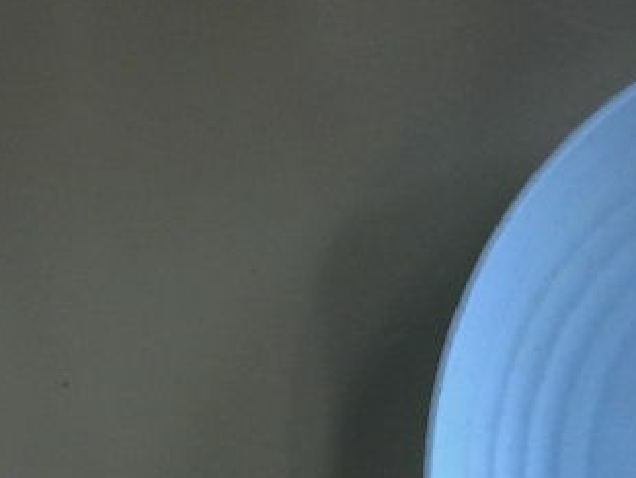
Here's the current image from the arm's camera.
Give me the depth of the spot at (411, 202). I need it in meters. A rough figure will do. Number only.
0.24
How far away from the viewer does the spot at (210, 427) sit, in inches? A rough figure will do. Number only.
9
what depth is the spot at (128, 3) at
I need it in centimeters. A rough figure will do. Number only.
25
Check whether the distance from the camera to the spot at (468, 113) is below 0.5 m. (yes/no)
Yes
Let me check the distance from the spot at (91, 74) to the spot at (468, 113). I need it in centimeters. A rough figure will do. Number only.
10
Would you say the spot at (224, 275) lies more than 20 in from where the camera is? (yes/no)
No
